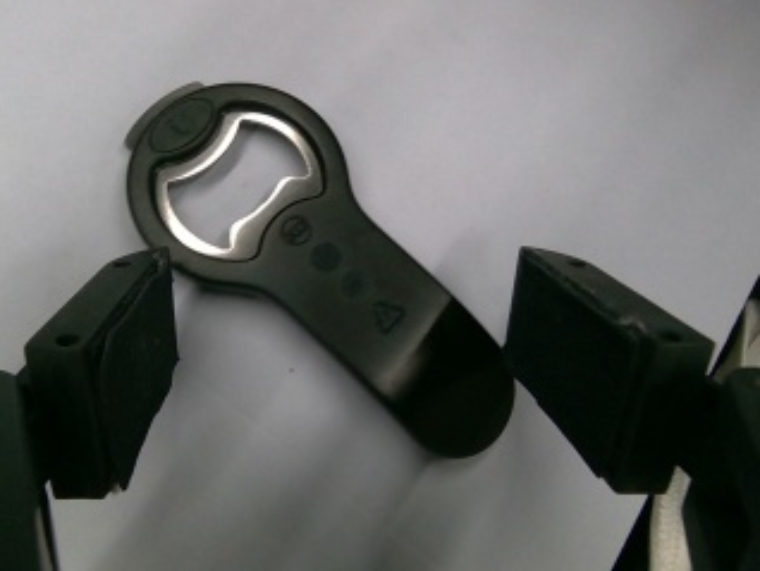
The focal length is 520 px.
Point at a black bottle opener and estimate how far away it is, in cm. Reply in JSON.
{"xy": [309, 254], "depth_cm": 10.5}
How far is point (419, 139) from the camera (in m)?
0.125
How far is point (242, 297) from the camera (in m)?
0.112
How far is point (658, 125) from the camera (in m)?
0.134
